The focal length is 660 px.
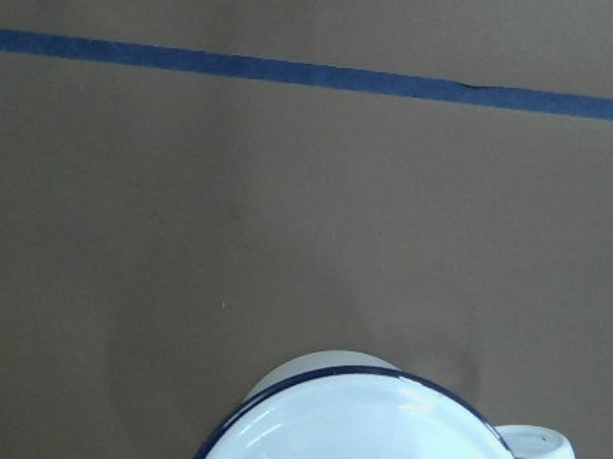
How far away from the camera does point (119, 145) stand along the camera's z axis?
299mm

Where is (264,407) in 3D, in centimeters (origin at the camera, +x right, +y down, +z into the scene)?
(-1.2, 5.2, 19.0)

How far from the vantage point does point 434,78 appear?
0.300 metres

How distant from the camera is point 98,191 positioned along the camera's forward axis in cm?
29.8

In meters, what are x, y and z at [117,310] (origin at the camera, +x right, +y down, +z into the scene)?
(-0.085, 0.037, 0.295)

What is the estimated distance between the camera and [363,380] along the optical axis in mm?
191

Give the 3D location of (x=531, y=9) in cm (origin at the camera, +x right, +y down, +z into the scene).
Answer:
(10.2, -10.0, 30.2)

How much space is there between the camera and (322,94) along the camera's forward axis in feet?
0.985

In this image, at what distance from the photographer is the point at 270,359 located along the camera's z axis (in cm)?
29.4

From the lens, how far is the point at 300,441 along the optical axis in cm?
18.6

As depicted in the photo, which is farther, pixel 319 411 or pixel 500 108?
pixel 500 108

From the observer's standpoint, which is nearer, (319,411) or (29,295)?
(319,411)

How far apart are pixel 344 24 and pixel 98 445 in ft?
0.718

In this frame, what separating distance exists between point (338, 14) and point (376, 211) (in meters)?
0.090

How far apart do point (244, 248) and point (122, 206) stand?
0.058 metres

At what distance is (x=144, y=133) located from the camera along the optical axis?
0.981 feet

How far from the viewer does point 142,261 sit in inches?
11.65

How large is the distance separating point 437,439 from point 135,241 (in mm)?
168

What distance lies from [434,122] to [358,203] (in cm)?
5.0

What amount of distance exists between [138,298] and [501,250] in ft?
0.541
